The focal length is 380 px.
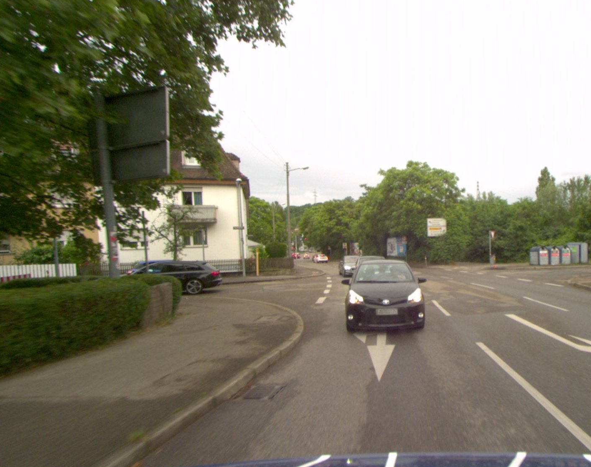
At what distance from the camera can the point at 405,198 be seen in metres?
42.8

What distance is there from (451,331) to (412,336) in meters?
0.94

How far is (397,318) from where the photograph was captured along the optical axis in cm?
698

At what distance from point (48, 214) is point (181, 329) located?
5.11 meters

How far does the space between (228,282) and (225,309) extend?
11427 mm

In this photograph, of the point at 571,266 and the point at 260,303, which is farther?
the point at 571,266

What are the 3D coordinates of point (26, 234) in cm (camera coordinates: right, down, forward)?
(-541, 9, 985)

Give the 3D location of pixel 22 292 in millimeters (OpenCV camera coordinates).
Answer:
(-7752, 1861, 13760)

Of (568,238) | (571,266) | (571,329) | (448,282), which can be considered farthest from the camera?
(568,238)

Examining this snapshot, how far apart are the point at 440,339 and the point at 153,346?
5404mm

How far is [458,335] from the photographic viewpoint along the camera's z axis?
23.6 ft

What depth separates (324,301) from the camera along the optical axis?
1388 centimetres

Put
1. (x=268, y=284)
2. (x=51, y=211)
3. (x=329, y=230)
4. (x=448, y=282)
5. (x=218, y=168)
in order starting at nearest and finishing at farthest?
(x=218, y=168) < (x=51, y=211) < (x=448, y=282) < (x=268, y=284) < (x=329, y=230)

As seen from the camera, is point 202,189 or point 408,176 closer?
point 202,189

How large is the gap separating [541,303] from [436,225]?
1052 inches

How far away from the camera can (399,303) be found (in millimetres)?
7132

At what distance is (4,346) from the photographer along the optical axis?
5389 mm

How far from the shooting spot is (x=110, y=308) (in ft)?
23.0

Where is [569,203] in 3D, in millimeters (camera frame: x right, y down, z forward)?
(30990, -3736, 37388)

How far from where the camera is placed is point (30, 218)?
39.1ft

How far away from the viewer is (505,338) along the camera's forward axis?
660cm

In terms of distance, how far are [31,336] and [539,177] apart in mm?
63153

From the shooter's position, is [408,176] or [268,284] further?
[408,176]
